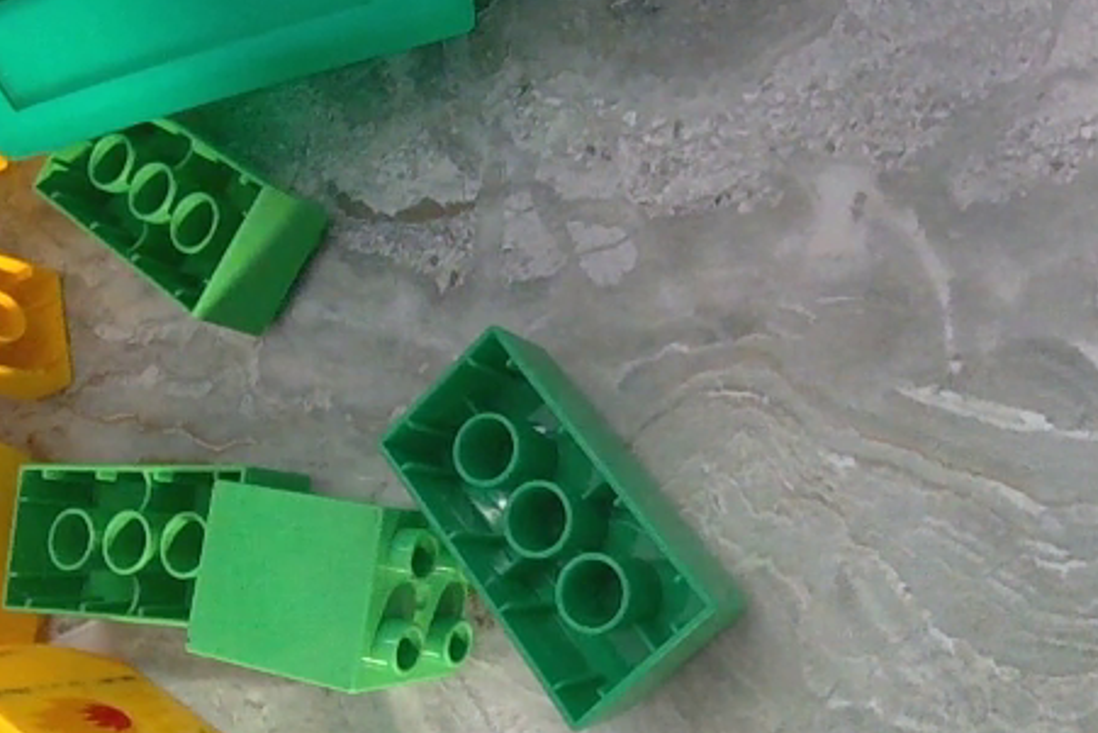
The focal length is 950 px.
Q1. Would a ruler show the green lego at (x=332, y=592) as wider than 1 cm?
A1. Yes.

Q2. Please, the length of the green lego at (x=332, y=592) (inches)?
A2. 1.9 in end to end.

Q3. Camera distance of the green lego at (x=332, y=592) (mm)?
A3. Estimated at 162 mm.

